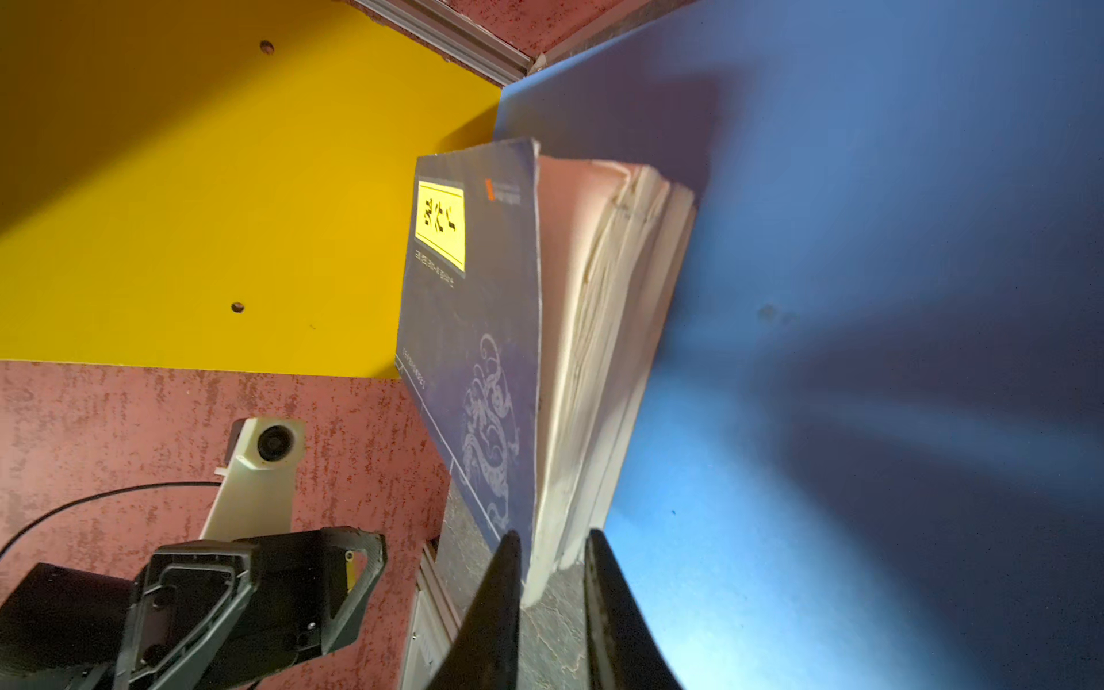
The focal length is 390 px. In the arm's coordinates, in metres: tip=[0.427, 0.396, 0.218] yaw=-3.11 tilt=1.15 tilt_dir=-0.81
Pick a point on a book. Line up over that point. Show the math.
Book: at (565, 217)
Going straight down, the gripper lands at: (677, 532)
Offset right in the picture ≈ 0.020 m (measured parallel to the ground, though from here the point appears left of the landing spot)
Offset up in the picture ≈ 0.074 m
Picture right, in the arm's axes = (cos(yaw), sin(yaw)) = (cos(-3.11), sin(-3.11)) = (-1.000, -0.032)
Picture up, in the arm's axes = (-sin(yaw), cos(yaw)) = (0.032, -1.000)
Move = offset right · picture right + offset up · picture up = 0.020 · (-1.000, -0.032) + 0.074 · (0.032, -1.000) = (-0.018, -0.075) m
Target = tip + move = (0.427, 0.396) + (-0.018, -0.075) = (0.409, 0.321) m
Distance to move = √((-0.018)² + (-0.075)²) = 0.077 m
Already lined up (within 0.02 m)? 0.077 ≥ 0.02, so no
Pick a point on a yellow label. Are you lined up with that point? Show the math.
Yellow label: at (439, 231)
Going straight down, the gripper lands at: (677, 532)
Offset right in the picture ≈ -0.072 m
Offset up in the picture ≈ 0.114 m
Picture right, in the arm's axes = (cos(yaw), sin(yaw)) = (cos(-3.11), sin(-3.11)) = (-1.000, -0.032)
Picture up, in the arm's axes = (-sin(yaw), cos(yaw)) = (0.032, -1.000)
Move = offset right · picture right + offset up · picture up = -0.072 · (-1.000, -0.032) + 0.114 · (0.032, -1.000) = (0.076, -0.112) m
Target = tip + move = (0.427, 0.396) + (0.076, -0.112) = (0.503, 0.284) m
Distance to move = √(0.076² + (-0.112)²) = 0.135 m
Lined up (within 0.02 m)? 0.135 ≥ 0.02, so no
